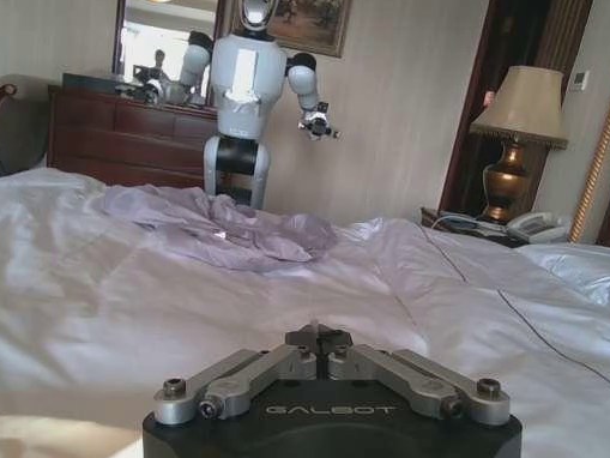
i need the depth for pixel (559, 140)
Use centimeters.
210.0

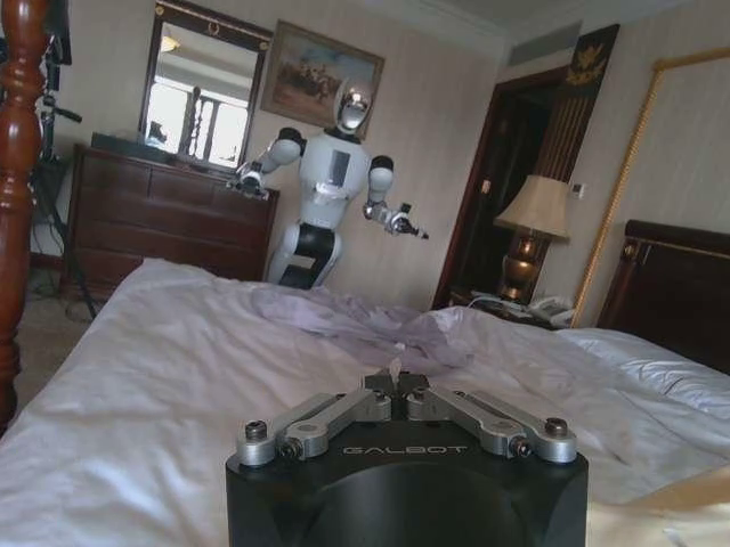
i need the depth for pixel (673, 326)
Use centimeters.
191.4

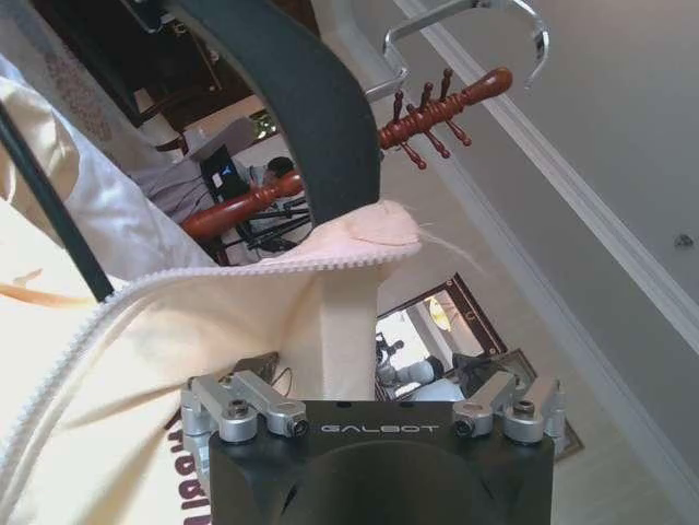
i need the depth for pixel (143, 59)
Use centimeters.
344.4

